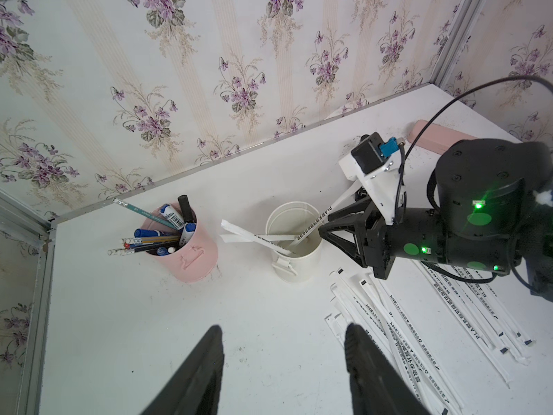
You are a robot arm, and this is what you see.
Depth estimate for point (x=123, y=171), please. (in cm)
Around 57.0 centimetres.
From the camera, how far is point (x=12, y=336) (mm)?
The camera is 452 millimetres from point (x=12, y=336).
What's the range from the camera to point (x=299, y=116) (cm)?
66.1 centimetres or so.
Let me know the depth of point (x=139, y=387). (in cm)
It's 36.7 centimetres away.
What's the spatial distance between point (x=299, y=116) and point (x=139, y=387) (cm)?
It comes to 64.0 centimetres.
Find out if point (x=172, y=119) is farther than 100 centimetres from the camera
no
